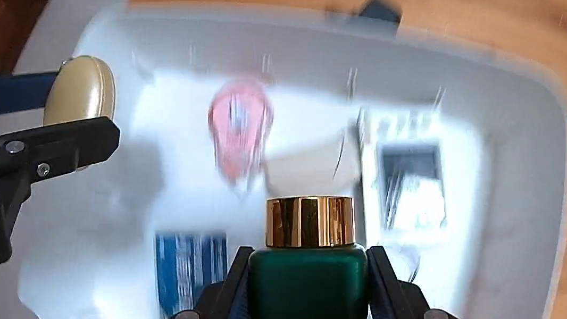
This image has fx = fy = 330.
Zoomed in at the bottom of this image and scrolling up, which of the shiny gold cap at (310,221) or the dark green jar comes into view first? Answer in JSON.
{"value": "the dark green jar"}

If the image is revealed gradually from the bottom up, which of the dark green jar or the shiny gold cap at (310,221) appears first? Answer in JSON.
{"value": "the dark green jar"}

